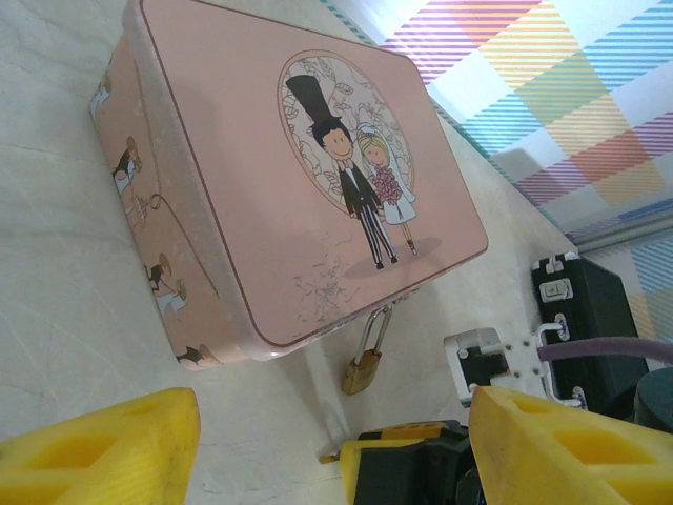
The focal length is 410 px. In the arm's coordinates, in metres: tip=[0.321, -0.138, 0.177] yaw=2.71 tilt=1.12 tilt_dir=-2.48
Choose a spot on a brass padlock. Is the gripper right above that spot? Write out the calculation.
Brass padlock: at (361, 372)
Where the gripper would land: (106, 437)
Gap right in the image ≈ 0.149 m
Gap up in the image ≈ 0.047 m
Image right, in the arm's axes = (cos(yaw), sin(yaw)) = (cos(2.71), sin(2.71)) = (-0.908, 0.418)
Image up, in the arm's axes = (-sin(yaw), cos(yaw)) = (-0.418, -0.908)
Move = gap right × image right + gap up × image up = 0.149 × (-0.908, 0.418) + 0.047 × (-0.418, -0.908) = (-0.155, 0.020) m
New position = tip + move = (0.321, -0.138) + (-0.155, 0.020) = (0.166, -0.118) m
Length of the move = √((-0.155)² + 0.020²) = 0.156 m
Lined up (within 0.02 m)? 0.156 ≥ 0.02, so no
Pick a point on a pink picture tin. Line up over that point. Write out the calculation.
Pink picture tin: at (286, 178)
Where the gripper would land: (106, 437)
Gap right in the image ≈ 0.030 m
Gap up in the image ≈ 0.117 m
Image right, in the arm's axes = (cos(yaw), sin(yaw)) = (cos(2.71), sin(2.71)) = (-0.908, 0.418)
Image up, in the arm's axes = (-sin(yaw), cos(yaw)) = (-0.418, -0.908)
Move = gap right × image right + gap up × image up = 0.030 × (-0.908, 0.418) + 0.117 × (-0.418, -0.908) = (-0.076, -0.094) m
New position = tip + move = (0.321, -0.138) + (-0.076, -0.094) = (0.245, -0.232) m
Length of the move = √((-0.076)² + (-0.094)²) = 0.121 m
Already lined up (within 0.02 m)? 0.121 ≥ 0.02, so no
